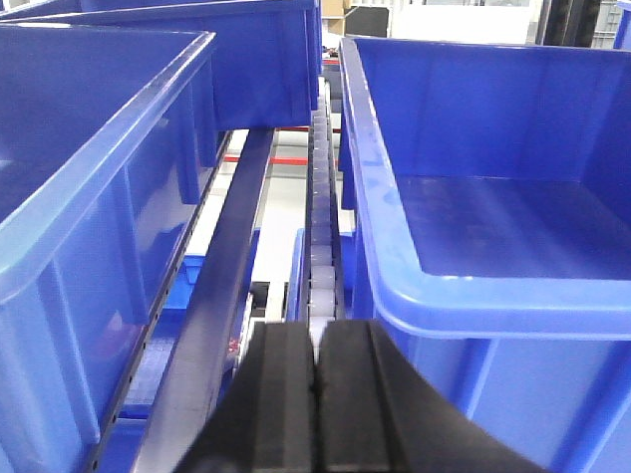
Prompt: Now determine: the roller track near (323, 268) or point (241, 461), which is farther from the camera?
Response: The roller track near (323, 268)

Prompt: Now determine: point (11, 226) or point (334, 270), which is farther from the camera?
Response: Point (334, 270)

Prompt: Now determine: point (571, 171) or point (345, 415), which is farther from the camera?
Response: Point (571, 171)

Prompt: What is the depth value of point (376, 392) in inches?
Response: 3.4 in

